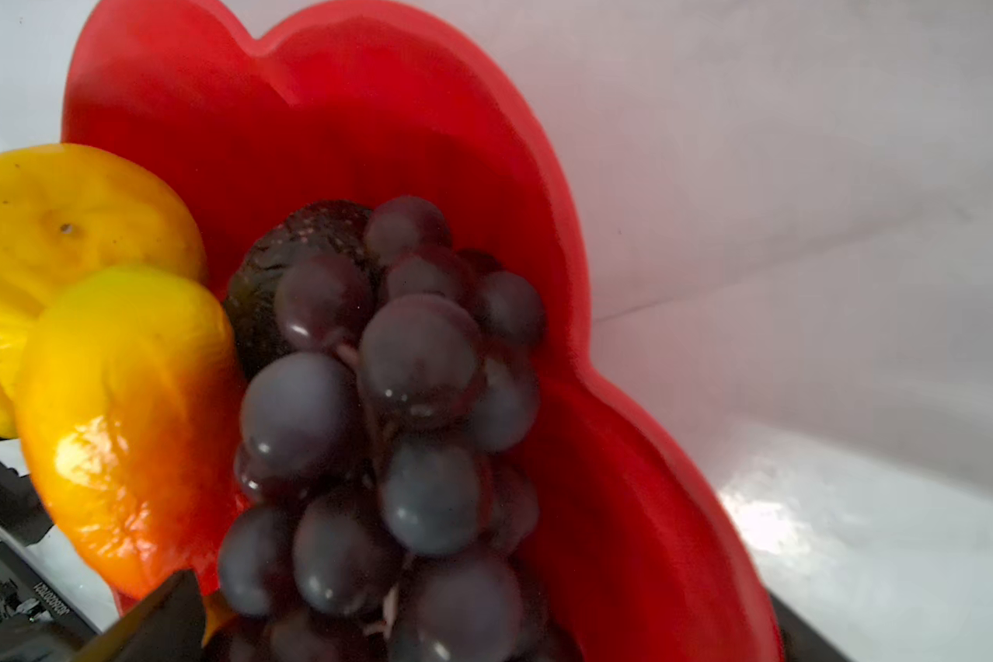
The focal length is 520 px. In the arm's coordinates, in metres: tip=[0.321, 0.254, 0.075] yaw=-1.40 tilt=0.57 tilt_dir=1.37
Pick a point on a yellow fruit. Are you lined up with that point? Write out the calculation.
Yellow fruit: pixel (42, 215)
Going straight down, the gripper lands at: (449, 601)
Gap right in the image ≈ -0.100 m
Gap up in the image ≈ 0.060 m
Image right, in the arm's axes = (cos(yaw), sin(yaw)) = (cos(-1.40), sin(-1.40)) = (0.170, -0.985)
Image up, in the arm's axes = (-sin(yaw), cos(yaw)) = (0.985, 0.170)
Move = gap right · image right + gap up · image up = -0.100 · (0.170, -0.985) + 0.060 · (0.985, 0.170) = (0.042, 0.109) m
Goal = tip + move = (0.321, 0.254) + (0.042, 0.109) = (0.363, 0.363) m
Length of the move = √(0.042² + 0.109²) = 0.117 m
Lined up (within 0.02 m)? 0.117 ≥ 0.02, so no
